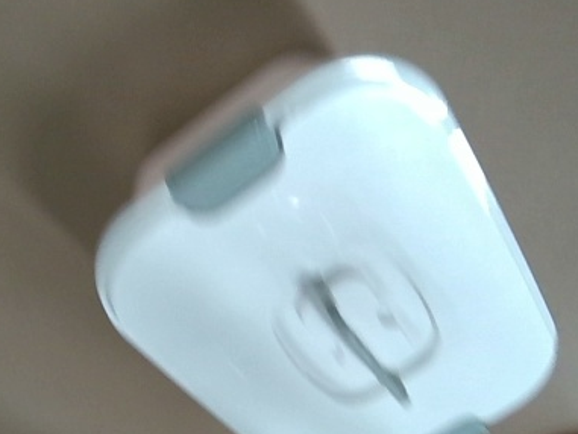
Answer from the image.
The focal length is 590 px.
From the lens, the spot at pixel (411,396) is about 43.8 centimetres away.
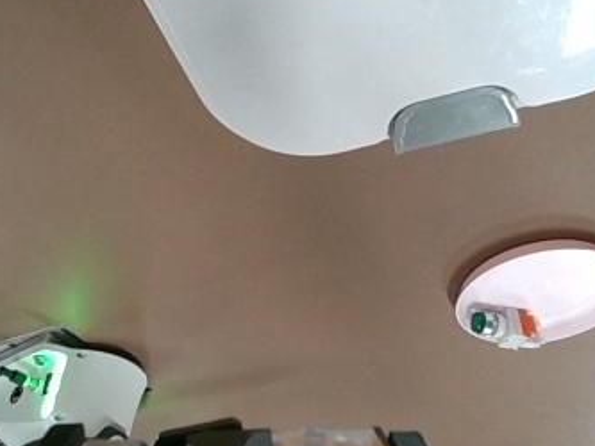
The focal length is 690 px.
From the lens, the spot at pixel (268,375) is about 89.5 centimetres away.
